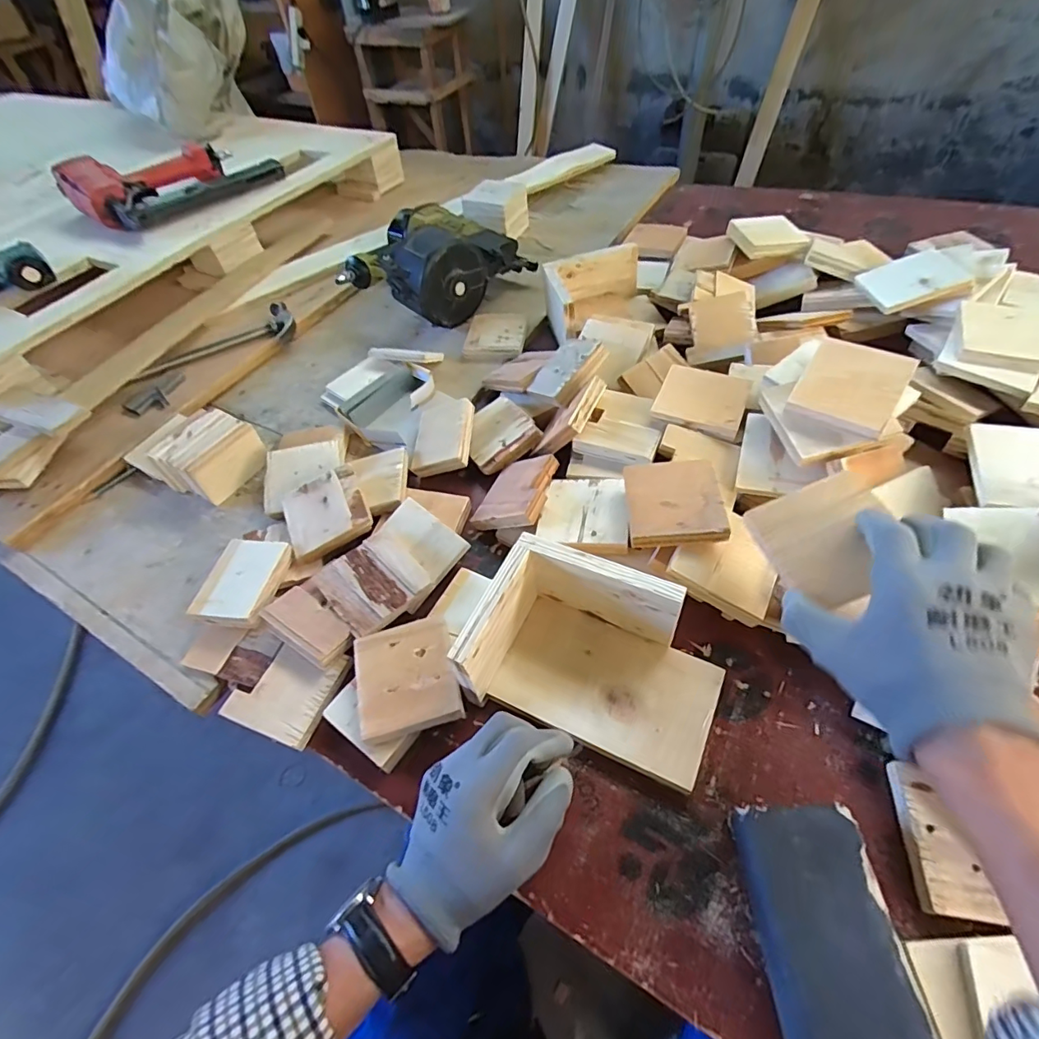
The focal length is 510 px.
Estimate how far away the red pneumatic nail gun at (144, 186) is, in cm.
96.9
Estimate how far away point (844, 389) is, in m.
0.474
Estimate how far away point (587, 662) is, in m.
0.373
